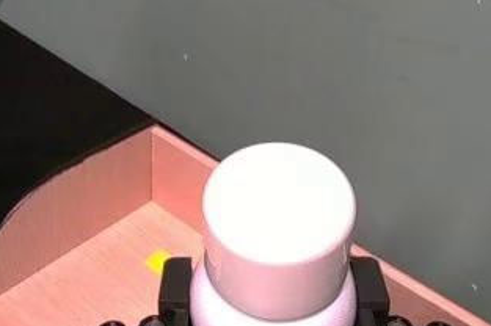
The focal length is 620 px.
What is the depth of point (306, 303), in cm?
13.1
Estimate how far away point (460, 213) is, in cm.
41.2
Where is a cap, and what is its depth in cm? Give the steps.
Location: (278, 210)
Opposite edges: (279, 143), (279, 322)
Apparent size = 322 - 143 = 179 px
Real size ≈ 3.9 cm
Depth = focal length * real size / apparent size = 620 * 3.9 / 179 = 13.5 cm
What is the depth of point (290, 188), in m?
0.136
